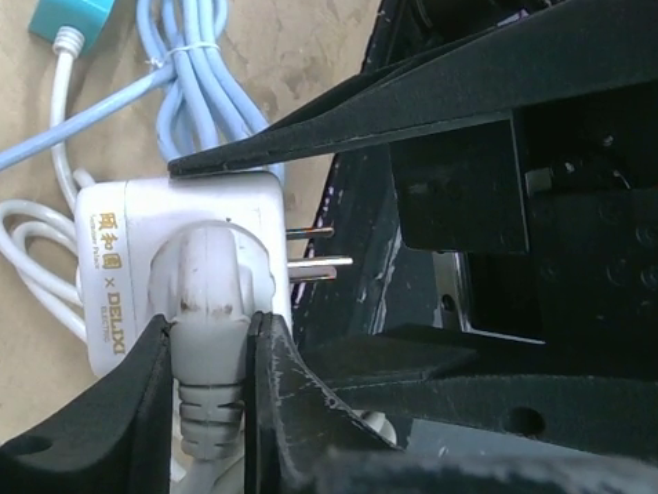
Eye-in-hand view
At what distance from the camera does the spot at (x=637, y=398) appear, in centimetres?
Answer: I'd estimate 13.1 cm.
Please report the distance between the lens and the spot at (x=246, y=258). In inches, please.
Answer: Looks like 5.9 in.
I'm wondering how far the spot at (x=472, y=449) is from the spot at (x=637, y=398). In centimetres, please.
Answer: Somewhere around 31.2 cm.
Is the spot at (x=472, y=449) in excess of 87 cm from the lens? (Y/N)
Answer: N.
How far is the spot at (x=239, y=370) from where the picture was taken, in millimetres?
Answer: The spot at (x=239, y=370) sits about 131 mm away.
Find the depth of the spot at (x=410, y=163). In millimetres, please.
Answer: That's 162 mm.
